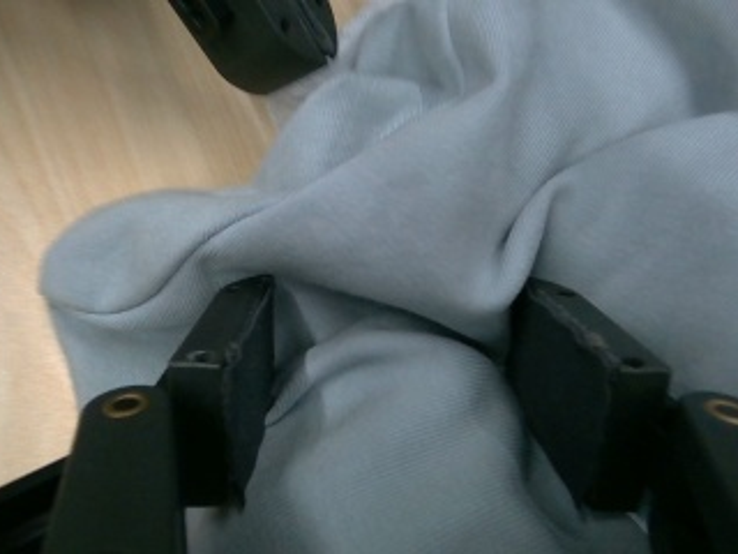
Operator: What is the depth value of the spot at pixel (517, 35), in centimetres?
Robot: Around 9.4 centimetres
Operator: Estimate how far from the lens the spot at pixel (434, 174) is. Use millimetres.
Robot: Around 84 millimetres
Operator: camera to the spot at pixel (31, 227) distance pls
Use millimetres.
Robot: Around 122 millimetres
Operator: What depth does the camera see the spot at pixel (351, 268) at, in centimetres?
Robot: Around 8.3 centimetres
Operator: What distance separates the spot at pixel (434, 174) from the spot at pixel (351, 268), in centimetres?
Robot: Around 2.1 centimetres
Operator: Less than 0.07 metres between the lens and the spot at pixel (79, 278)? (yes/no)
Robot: No
